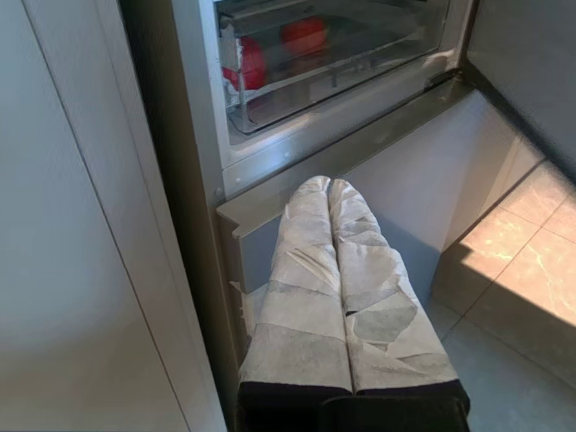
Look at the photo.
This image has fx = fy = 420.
depth at the spot at pixel (552,350):
118 cm
depth to the spot at pixel (455,181):
87 cm
depth reading for the spot at pixel (431,307):
130 cm
farther from viewpoint the spot at pixel (451,185) vs the spot at pixel (212,197):
the spot at pixel (451,185)
the spot at pixel (164,123) z-depth:
42 cm
estimated 3D distance, the spot at pixel (164,123) to the spot at pixel (431,307):
111 cm
the spot at pixel (516,35) z-depth:
66 cm
